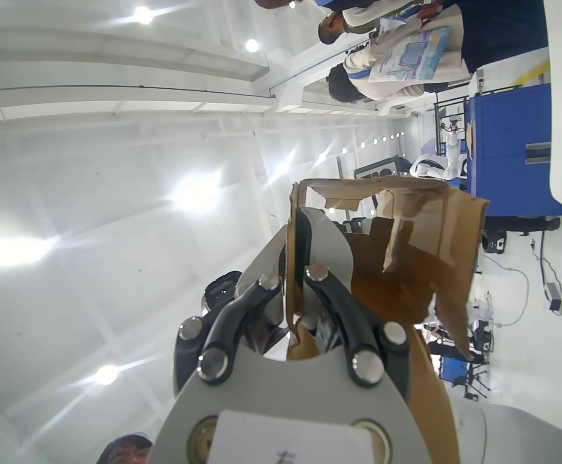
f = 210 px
Operator: How far off is pixel (81,309) from whoever took this picture?
Robot: 9.4 ft.
Operator: Is pixel (174,20) further away from the camera than pixel (360,142)?
Robot: No.
Operator: Estimate how far from the lens pixel (268,197) is.
Robot: 16.4 ft.
Operator: Checking: how far is pixel (344,251) from my camera right now?
Robot: 0.3 ft.
Operator: Can you tell how far pixel (402,301) is from the camera?
Robot: 0.5 ft.
Operator: depth from camera for pixel (133,72)
Robot: 10.3 ft.
Operator: Next, the distance between pixel (360,142) and pixel (402,301).
Robot: 25.7 ft.
Operator: Any idea how far pixel (174,20) is from pixel (268,197)?
Robot: 11.6 ft.
